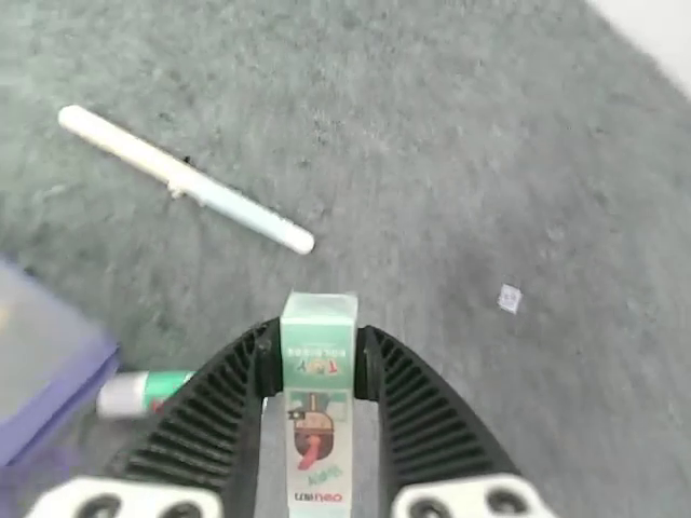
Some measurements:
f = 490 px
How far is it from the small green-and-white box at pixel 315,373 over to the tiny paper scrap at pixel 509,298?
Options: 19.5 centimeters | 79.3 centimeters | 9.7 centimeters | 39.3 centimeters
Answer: 19.5 centimeters
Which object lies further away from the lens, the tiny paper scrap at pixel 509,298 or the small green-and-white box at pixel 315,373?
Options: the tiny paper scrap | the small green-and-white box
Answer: the tiny paper scrap
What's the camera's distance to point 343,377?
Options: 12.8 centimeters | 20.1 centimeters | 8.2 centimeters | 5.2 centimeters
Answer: 12.8 centimeters
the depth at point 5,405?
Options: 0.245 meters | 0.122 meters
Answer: 0.245 meters
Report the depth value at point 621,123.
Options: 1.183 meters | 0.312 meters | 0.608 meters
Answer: 0.312 meters
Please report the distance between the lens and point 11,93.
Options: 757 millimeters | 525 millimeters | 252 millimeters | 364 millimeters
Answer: 252 millimeters
